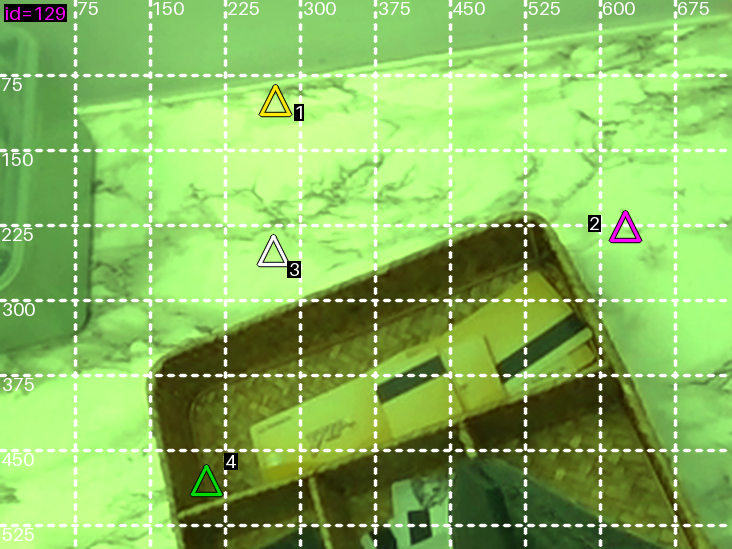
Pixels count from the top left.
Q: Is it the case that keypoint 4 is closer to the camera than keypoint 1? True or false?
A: true
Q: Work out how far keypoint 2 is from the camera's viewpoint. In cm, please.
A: 55.6 centimetres
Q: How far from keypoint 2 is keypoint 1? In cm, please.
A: 27.5 centimetres
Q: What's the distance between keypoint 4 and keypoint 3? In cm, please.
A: 16.8 centimetres
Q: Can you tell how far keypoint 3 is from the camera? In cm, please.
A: 62.0 centimetres
